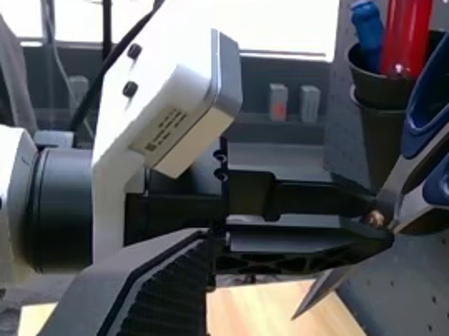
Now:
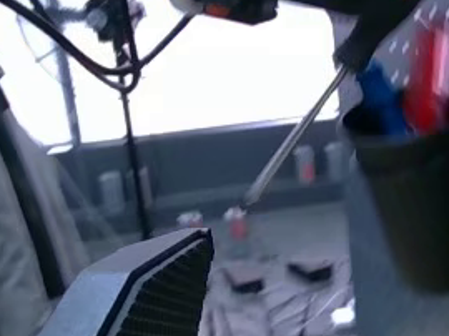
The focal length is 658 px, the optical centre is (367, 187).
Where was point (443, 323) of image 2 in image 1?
[404, 266]
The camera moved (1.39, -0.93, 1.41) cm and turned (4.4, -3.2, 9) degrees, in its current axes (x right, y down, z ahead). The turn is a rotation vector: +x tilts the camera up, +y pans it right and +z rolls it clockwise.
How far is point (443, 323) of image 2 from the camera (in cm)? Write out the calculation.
Same point in image 1: (404, 266)
Lens distortion: small
Without the rotation = (404, 266) rotated by (-4.4, 3.2, -9) degrees = (458, 308)
Disparity in x = 458 − 443 = 15 px
Pixels from centre = 458 − 367 = 91 px
Depth = (focal length × move right − pixels from centre × move ahead) / disparity = (658 × 1.39 − 91 × 1.41) / 15 = (914.62 − 128.31) / 15 = 786.31 / 15 = 52.4 cm
